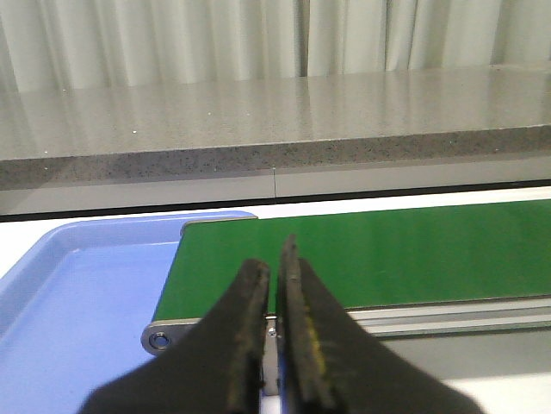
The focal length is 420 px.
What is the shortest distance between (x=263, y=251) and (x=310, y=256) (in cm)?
4.3

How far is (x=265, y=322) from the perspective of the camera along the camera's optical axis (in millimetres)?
102

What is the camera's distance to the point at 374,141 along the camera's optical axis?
1.947ft

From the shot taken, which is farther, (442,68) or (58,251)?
(442,68)

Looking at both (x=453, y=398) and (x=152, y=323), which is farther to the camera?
(x=152, y=323)

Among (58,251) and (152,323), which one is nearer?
(152,323)

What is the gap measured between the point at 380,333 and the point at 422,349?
0.128 ft

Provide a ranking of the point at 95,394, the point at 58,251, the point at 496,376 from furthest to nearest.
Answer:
the point at 58,251 → the point at 496,376 → the point at 95,394

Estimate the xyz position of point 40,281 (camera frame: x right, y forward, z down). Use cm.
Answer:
(-25.6, 46.3, 10.2)

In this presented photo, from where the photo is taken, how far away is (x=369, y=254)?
14.30 inches

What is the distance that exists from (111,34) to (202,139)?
65.5 centimetres

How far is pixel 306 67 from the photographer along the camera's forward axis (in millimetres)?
1147

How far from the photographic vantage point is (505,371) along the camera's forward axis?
32.6 centimetres

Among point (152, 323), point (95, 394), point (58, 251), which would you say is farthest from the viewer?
point (58, 251)

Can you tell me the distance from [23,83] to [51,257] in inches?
34.02

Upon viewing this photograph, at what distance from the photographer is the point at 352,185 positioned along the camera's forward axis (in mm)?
631

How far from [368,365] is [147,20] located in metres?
1.17

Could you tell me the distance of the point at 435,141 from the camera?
594 mm

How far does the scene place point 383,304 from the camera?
0.992ft

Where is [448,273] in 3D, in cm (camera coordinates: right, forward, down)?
(13.4, 33.0, 6.7)

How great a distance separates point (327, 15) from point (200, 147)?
0.67 meters

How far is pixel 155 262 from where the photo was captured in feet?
1.61

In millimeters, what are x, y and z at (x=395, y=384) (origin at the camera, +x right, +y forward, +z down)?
(18, 64, 30)
